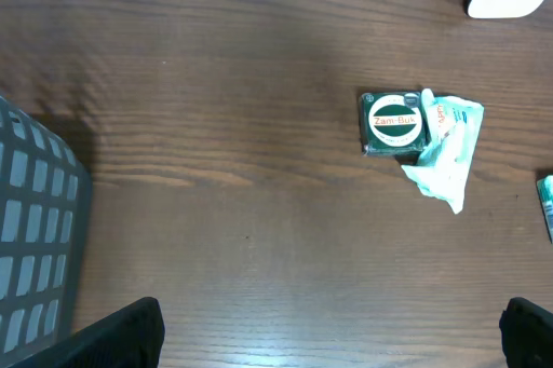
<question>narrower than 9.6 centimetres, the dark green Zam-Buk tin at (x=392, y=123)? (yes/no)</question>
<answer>Yes</answer>
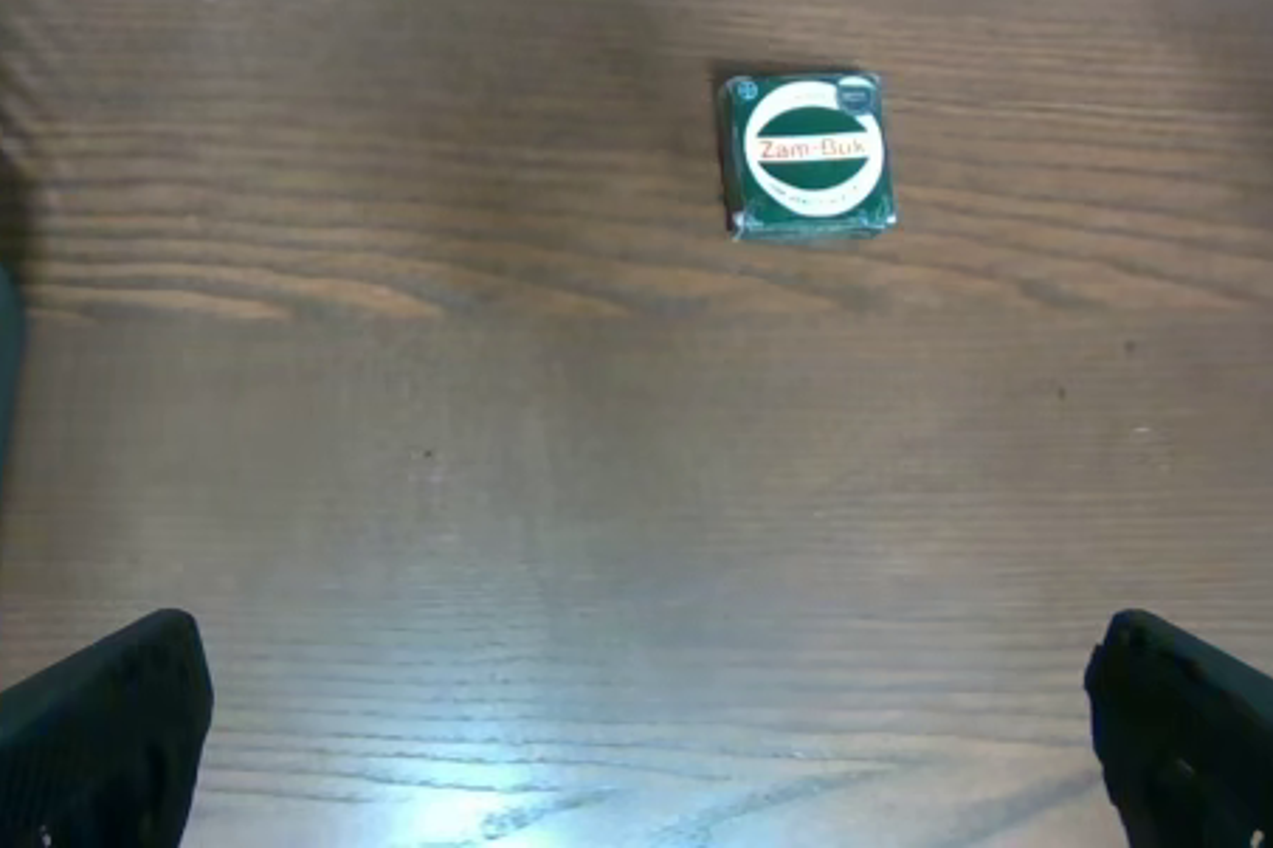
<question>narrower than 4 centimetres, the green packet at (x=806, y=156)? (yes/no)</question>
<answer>No</answer>
